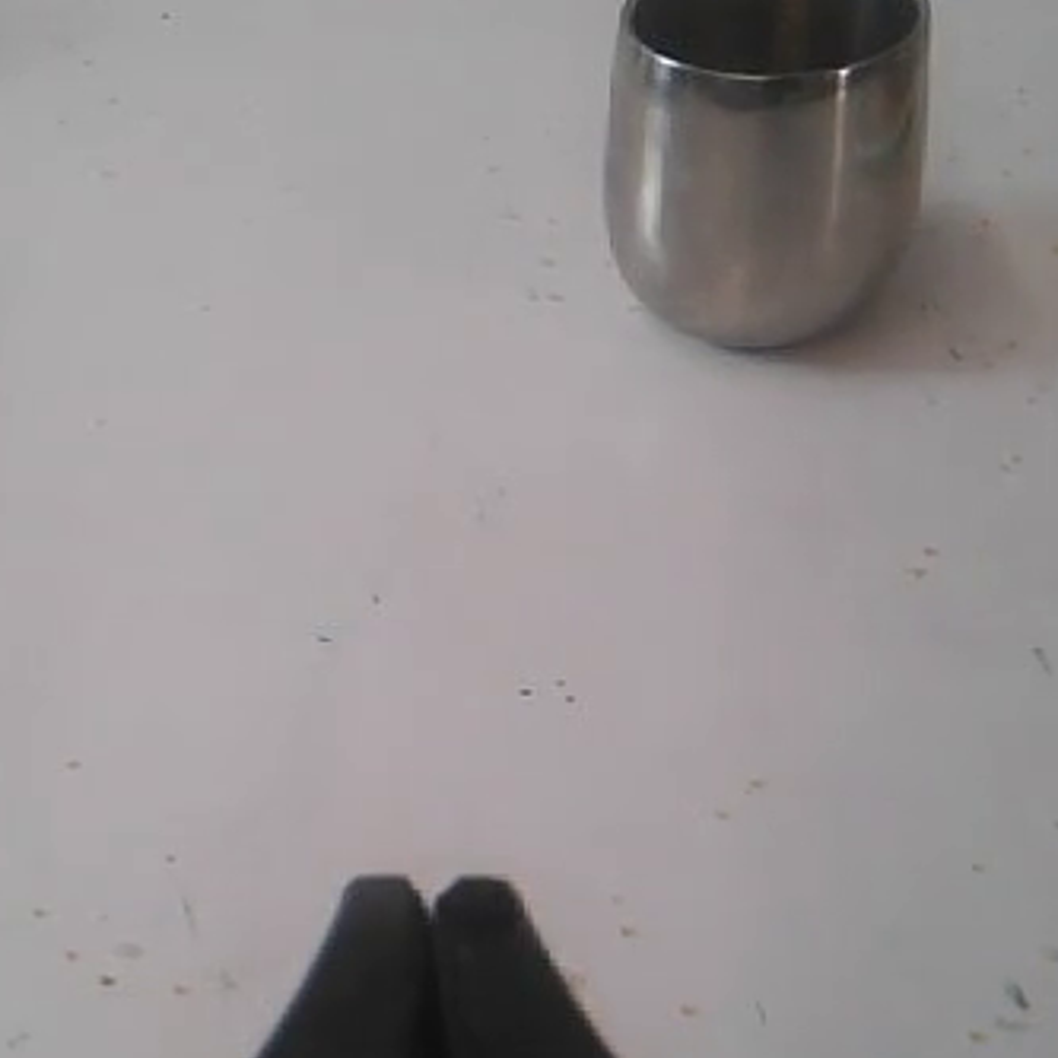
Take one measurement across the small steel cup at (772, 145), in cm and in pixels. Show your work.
Real size ~ 6.8 cm
Endpoints: (611, 133), (921, 157)
Apparent size = sqrt((921 - 611)**2 + (157 - 133)**2) = 311 px
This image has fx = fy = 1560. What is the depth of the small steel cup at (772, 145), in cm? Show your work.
Distance = focal length * real size / apparent size = 1560 * 6.8 / 311 = 34.1 cm
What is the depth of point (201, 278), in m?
0.427
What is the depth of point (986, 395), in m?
0.360
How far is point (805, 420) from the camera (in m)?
0.358
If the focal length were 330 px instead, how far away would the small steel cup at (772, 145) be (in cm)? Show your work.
Distance = focal length * real size / apparent size = 330 * 6.8 / 311 = 7.2 cm
